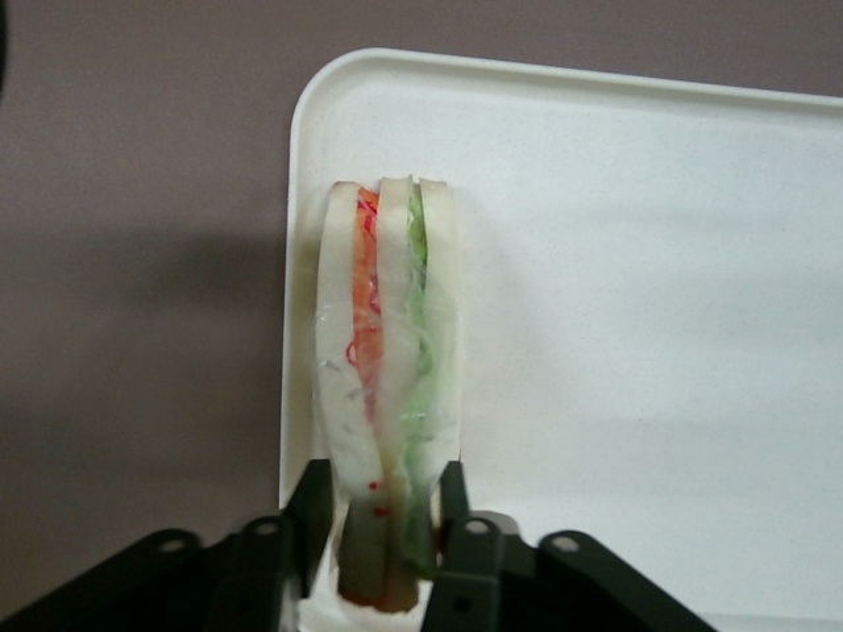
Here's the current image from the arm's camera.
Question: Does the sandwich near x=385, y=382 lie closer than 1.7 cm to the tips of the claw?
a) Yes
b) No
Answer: b

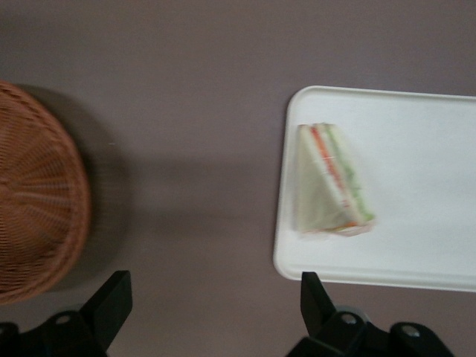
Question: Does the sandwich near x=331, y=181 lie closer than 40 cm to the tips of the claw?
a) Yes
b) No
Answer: a

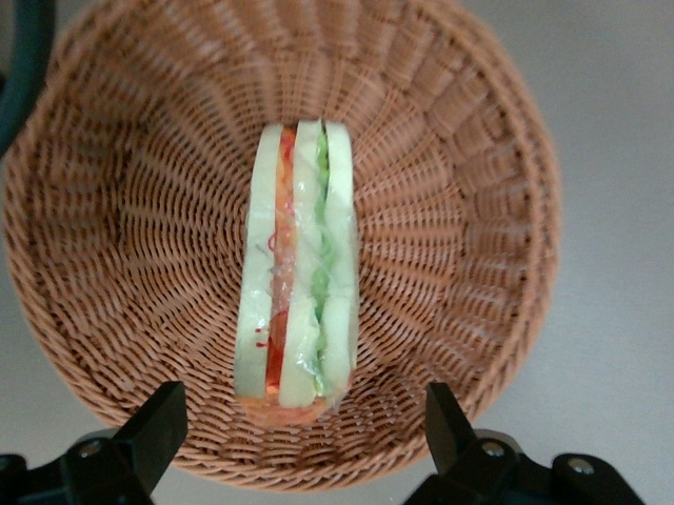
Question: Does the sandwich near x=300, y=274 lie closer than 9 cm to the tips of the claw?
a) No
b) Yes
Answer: b

